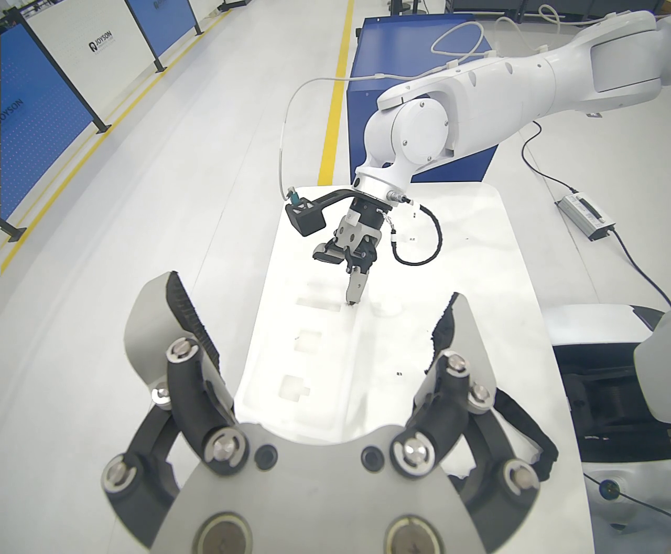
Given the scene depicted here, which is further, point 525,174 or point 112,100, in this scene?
point 112,100

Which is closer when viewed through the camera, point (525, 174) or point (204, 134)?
point (525, 174)

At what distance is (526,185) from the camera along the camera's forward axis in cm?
144.5

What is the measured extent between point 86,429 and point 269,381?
125.4 cm

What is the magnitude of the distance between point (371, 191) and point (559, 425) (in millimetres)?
495

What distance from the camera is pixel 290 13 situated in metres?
3.74

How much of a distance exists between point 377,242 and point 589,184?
6.310ft

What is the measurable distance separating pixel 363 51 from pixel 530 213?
4.089 ft

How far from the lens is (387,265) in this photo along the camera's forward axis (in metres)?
0.59

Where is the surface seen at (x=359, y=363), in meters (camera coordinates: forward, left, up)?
(0.489, -0.075, -0.161)

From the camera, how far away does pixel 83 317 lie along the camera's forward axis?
4.504ft

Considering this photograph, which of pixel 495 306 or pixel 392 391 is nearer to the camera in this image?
pixel 392 391

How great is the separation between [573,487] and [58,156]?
3.73 metres

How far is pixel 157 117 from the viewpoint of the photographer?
8.225 feet

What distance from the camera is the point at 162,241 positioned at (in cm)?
158.8

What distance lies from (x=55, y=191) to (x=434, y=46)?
10.219 feet

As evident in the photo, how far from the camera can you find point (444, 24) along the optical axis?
2.639 ft

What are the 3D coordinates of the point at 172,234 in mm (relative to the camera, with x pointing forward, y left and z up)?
(1603, 965, 304)

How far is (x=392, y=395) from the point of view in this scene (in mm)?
452

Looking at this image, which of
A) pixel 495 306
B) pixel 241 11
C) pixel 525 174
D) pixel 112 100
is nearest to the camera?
pixel 495 306

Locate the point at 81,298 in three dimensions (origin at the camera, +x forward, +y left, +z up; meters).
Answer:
(1.448, 1.459, -0.104)

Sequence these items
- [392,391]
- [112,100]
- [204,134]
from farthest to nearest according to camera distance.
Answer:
[112,100] → [204,134] → [392,391]

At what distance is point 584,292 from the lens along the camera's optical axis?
1.09 metres
